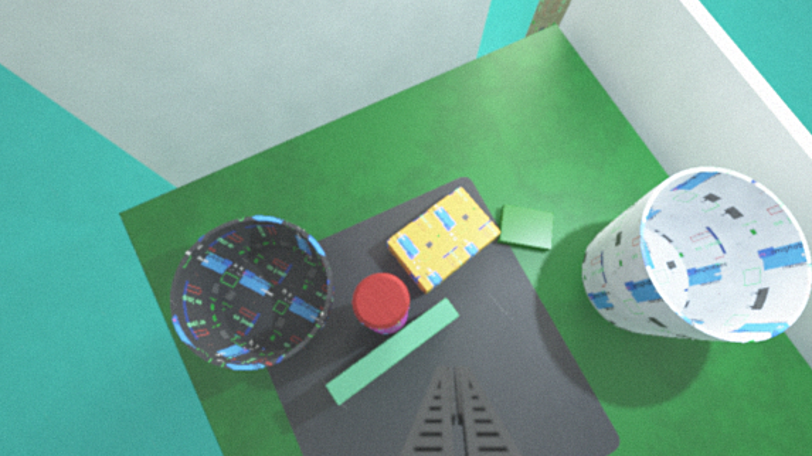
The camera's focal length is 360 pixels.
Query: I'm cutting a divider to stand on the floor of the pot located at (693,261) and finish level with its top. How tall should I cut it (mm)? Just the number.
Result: 142
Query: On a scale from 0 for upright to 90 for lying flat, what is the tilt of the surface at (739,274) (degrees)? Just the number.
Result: 5
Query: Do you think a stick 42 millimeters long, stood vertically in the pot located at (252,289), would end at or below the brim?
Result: Yes.
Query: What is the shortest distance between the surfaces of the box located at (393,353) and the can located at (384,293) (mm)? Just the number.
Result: 5
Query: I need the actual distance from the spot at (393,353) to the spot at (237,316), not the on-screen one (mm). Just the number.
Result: 207
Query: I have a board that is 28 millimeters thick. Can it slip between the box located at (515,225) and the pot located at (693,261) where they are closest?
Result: Yes.
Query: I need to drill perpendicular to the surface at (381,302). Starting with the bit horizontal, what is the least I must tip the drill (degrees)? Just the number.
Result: 90
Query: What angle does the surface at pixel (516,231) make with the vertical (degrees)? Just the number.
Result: 90
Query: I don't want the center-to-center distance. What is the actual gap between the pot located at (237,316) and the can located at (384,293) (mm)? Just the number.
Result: 31
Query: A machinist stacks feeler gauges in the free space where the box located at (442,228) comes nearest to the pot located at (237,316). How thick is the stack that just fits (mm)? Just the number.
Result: 77
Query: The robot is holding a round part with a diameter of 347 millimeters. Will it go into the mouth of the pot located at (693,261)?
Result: No.
